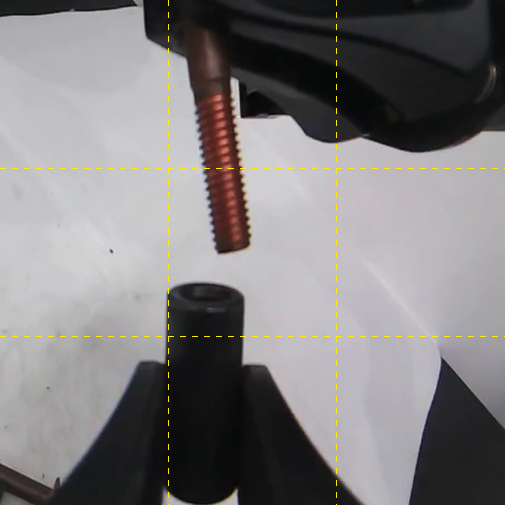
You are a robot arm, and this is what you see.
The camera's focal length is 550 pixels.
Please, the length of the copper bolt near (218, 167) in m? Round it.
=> About 0.04 m.
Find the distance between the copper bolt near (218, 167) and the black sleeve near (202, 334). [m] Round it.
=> About 0.03 m.
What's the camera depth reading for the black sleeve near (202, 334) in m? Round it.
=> About 0.10 m.
